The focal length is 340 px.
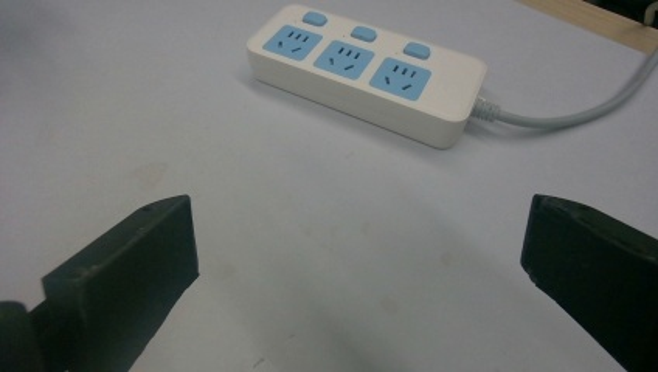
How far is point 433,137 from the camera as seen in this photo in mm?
223

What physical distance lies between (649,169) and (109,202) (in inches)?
13.80

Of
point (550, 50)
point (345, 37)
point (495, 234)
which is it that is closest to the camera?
point (495, 234)

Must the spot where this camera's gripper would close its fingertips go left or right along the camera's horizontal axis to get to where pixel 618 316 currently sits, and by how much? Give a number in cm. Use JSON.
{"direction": "right", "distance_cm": 5.0}

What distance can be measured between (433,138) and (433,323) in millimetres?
116

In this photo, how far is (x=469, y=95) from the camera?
0.220 m

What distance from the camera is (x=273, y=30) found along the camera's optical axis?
0.254 meters

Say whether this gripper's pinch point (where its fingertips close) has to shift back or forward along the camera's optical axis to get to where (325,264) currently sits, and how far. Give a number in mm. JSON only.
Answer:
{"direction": "forward", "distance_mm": 75}

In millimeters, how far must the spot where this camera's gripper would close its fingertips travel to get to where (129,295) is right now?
68

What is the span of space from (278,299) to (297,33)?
0.191 meters

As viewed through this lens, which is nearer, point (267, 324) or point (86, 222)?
point (267, 324)

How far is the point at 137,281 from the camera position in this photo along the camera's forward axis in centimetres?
6.8

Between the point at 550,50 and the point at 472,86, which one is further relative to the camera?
the point at 550,50

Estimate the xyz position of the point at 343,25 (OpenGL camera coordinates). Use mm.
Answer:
(12, 124, -258)

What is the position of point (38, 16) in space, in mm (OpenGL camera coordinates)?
(-268, 158, -310)

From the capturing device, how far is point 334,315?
0.173 metres

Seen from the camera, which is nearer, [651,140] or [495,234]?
[495,234]

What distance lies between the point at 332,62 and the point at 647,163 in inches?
8.85

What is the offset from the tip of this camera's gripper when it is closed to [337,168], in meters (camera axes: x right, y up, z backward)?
(-0.002, 0.020, -0.109)

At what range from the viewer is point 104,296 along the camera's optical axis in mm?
60

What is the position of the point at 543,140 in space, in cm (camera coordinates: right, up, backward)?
(15.3, 3.3, -23.7)

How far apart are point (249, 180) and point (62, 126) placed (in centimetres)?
14.6

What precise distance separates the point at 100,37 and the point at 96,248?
312 mm

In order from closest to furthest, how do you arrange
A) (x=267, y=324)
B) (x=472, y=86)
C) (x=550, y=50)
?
1. (x=267, y=324)
2. (x=472, y=86)
3. (x=550, y=50)

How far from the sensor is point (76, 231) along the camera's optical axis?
7.69 inches

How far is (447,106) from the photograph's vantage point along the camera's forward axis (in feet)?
0.703

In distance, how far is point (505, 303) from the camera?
0.580ft
